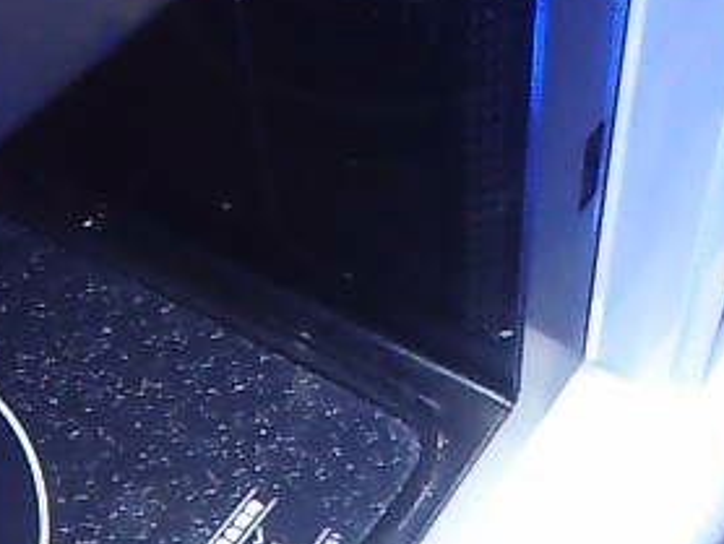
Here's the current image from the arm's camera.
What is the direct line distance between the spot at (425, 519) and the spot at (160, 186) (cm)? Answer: 11.8 centimetres
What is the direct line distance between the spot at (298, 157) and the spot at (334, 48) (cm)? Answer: 4.0 centimetres
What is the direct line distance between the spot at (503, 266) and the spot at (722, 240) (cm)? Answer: 6.5 centimetres
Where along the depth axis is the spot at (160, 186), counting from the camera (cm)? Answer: 33.2 centimetres
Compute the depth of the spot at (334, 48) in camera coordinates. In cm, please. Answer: 25.5 centimetres
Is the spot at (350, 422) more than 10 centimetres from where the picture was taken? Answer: yep
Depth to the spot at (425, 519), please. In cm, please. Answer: 28.6 centimetres
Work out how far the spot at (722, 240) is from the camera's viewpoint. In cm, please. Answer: 30.1 centimetres
